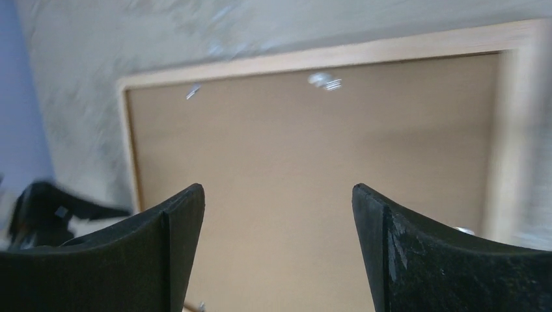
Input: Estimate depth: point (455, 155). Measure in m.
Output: 0.197 m
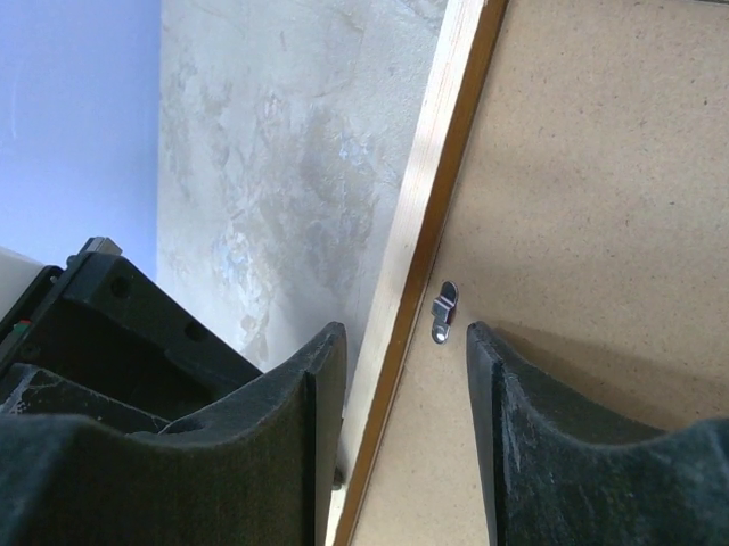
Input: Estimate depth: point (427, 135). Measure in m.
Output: 0.153 m
